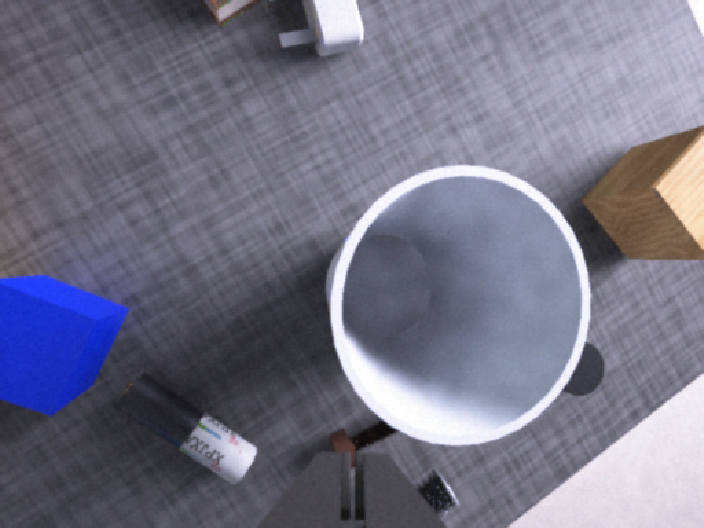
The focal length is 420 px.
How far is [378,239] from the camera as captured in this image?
0.723 ft

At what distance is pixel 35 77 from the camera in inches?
7.52

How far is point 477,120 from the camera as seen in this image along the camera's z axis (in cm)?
23.5

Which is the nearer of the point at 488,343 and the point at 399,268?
the point at 488,343

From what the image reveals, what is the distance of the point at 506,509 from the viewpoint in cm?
24.2

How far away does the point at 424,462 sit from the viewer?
0.231 metres

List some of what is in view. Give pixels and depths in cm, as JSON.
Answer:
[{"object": "cap", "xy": [586, 371], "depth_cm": 23.3}, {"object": "bolt", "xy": [363, 439], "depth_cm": 21.0}, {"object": "cube", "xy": [655, 198], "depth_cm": 20.6}, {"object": "charger", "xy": [325, 26], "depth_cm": 20.0}, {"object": "block", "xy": [52, 341], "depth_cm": 15.9}, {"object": "battery", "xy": [187, 428], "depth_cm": 18.9}]

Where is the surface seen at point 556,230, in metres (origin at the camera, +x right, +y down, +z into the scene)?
(0.066, -0.011, 0.136)

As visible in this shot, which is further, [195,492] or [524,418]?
[195,492]

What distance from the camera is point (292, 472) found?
0.711 feet

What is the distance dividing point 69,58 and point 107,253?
0.091 metres

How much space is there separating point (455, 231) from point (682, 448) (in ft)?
5.606

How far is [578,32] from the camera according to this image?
0.811 feet

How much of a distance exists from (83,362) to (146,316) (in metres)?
0.038

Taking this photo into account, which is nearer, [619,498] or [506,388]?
[506,388]

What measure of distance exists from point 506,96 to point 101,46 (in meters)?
0.208

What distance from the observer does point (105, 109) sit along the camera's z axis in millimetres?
197

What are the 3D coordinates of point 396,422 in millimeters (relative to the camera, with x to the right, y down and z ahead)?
(13, 47, 124)
